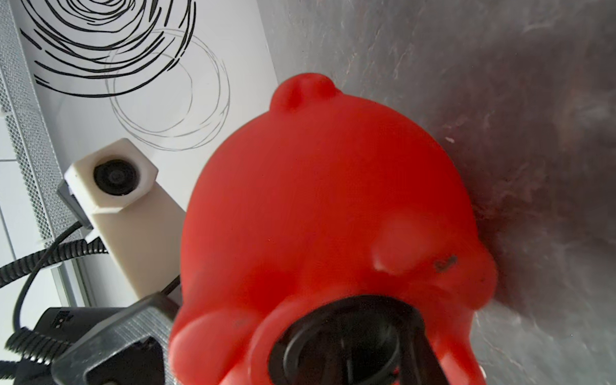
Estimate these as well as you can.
Looking through the camera, the point at (239, 225) is about 96mm away.
Looking through the camera, the point at (312, 304) is about 87mm away.
Looking through the camera, the point at (563, 267) is about 88mm away.
Looking through the camera, the point at (407, 315) is about 91mm away.
Looking through the camera, the point at (528, 272) is about 103mm away.
Looking through the camera, the point at (150, 268) is about 210mm away.
The distance from the point at (340, 375) to the point at (407, 315) is 22mm.
Seen from the camera, the point at (340, 375) lies at a depth of 82mm.
